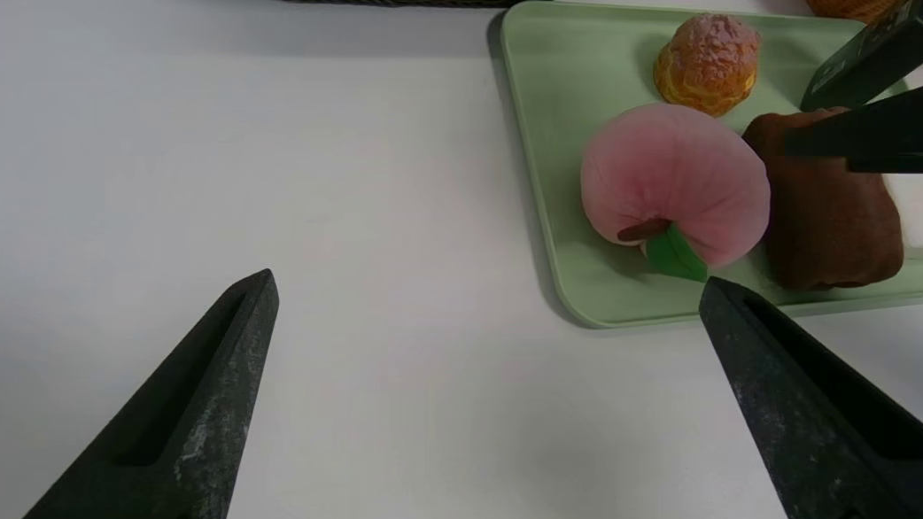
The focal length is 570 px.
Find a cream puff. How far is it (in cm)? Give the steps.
Position in the image: (707, 64)
Edge pixels: (662, 47), (756, 76)
Span in pixels = sqrt((756 - 662)^2 + (76 - 47)^2) = 98 px
Actual span: about 7.2 cm
Depth = focal length * actual span / span in pixels = 570 * 7.2 / 98 = 41.9 cm
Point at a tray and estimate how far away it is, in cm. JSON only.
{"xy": [577, 277], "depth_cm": 38.3}
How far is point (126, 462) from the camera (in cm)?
7.6
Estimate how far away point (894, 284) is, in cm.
44.1
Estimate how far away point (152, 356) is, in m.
0.314
